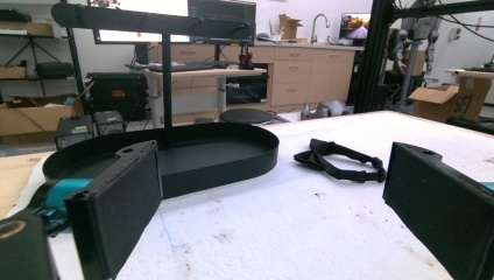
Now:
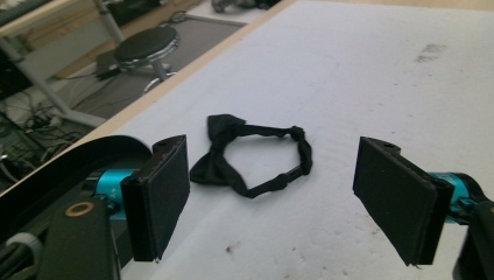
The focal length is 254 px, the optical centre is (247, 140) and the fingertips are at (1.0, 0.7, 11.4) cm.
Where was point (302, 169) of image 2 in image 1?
[378, 176]
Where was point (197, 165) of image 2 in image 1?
[302, 153]
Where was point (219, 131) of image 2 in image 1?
[321, 143]
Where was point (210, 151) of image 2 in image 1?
[313, 149]
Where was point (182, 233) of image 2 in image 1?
[283, 179]
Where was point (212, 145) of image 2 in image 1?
[315, 148]
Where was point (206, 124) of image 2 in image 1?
[310, 140]
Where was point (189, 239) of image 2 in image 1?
[289, 183]
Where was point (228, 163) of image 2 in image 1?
[325, 158]
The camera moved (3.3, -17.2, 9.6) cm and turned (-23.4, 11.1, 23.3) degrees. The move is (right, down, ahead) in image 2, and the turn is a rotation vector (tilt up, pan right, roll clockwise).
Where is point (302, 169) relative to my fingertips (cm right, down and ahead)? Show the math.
In image 1: (378, 176)
Lens distortion: small
Corrected for the turn = (378, 176) rotated by (23.4, -11.1, -23.3) degrees = (310, 29)
Disparity in y = 29 - 169 = -140 px
Pixels from centre = 29 - 140 = -111 px
Depth = (focal length * move down - pixels from centre * move ahead) / disparity = (254 * (-17.2) - (-111) * 9.6) / (-140) = (-4368.8 - (-1065.6)) / (-140) = -3303.2 / (-140) = 23.6 cm
Right of the camera = (x - centre x) * depth / focal length = (302 - 247) * 23.6 / 254 = 5.1 cm
Down from the camera = (y - centre y) * depth / focal length = (169 - 140) * 23.6 / 254 = 2.7 cm
Offset = (right, down, depth) - fingertips = (5.1, 2.7, 23.6) - (1.0, 0.7, 11.4) = (4.1, 2.0, 12.2) cm
Between the fingers? no
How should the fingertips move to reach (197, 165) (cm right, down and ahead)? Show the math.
In image 1: (302, 153)
Lens distortion: small
Corrected for the turn = (302, 153) rotated by (23.4, -11.1, -23.3) degrees = (234, 34)
Disparity in y = 34 - 165 = -131 px
Pixels from centre = 34 - 140 = -106 px
Depth = (focal length * move down - pixels from centre * move ahead) / disparity = (254 * (-17.2) - (-106) * 9.6) / (-131) = (-4368.8 - (-1017.6)) / (-131) = -3351.2 / (-131) = 25.6 cm
Right of the camera = (x - centre x) * depth / focal length = (197 - 247) * 25.6 / 254 = -5.0 cm
Down from the camera = (y - centre y) * depth / focal length = (165 - 140) * 25.6 / 254 = 2.5 cm
Offset = (right, down, depth) - fingertips = (-5.0, 2.5, 25.6) - (1.0, 0.7, 11.4) = (-6.0, 1.8, 14.2) cm
Between the fingers? no
